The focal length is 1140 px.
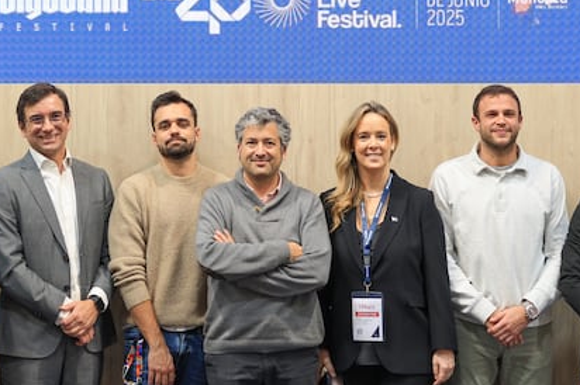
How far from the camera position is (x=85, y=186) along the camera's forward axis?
414cm

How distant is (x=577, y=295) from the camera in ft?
13.1

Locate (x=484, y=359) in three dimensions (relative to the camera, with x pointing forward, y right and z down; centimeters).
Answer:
(420, 71, 61)

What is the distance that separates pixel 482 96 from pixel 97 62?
4.99 feet

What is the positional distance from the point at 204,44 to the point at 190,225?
823mm

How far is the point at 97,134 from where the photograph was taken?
4.49 meters

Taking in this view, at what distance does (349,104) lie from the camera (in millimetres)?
4515

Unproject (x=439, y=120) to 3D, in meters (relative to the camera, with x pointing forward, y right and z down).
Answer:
(4.52, 0.59, -0.29)

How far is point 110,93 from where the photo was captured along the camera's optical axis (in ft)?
14.8

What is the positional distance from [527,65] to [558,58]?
0.13m

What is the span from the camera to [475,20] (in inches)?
179

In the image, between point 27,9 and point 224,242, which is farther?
point 27,9

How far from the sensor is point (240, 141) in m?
3.96

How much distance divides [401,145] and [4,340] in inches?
66.8

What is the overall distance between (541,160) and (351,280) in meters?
0.89

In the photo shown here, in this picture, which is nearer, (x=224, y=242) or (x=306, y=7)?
(x=224, y=242)

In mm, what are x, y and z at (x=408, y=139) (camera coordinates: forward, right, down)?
(4516, 469, -209)

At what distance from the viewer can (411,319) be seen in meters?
3.96

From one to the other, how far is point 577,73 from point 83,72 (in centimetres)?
197

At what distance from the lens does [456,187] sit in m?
4.19
